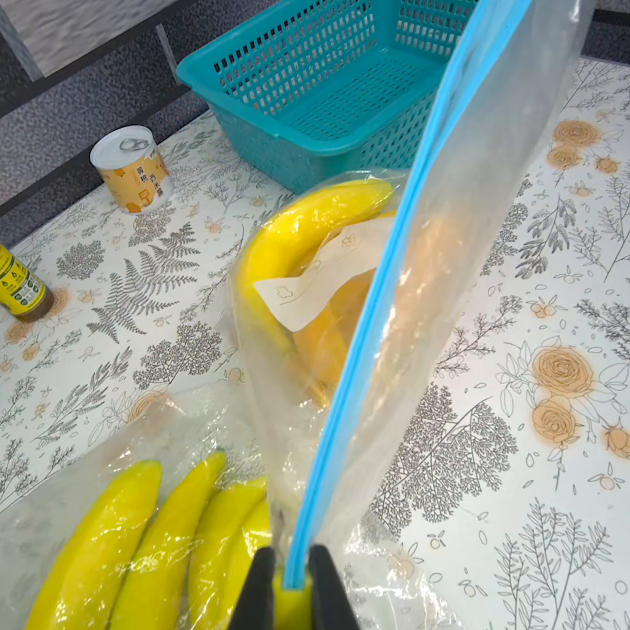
<question>How much is the width of the can?</question>
<answer>6.9 centimetres</answer>
<question>How far away from the viewer does the can sit?</question>
<answer>43.6 centimetres</answer>
<question>How far does the camera sit from the teal basket?</question>
<answer>52.8 centimetres</answer>
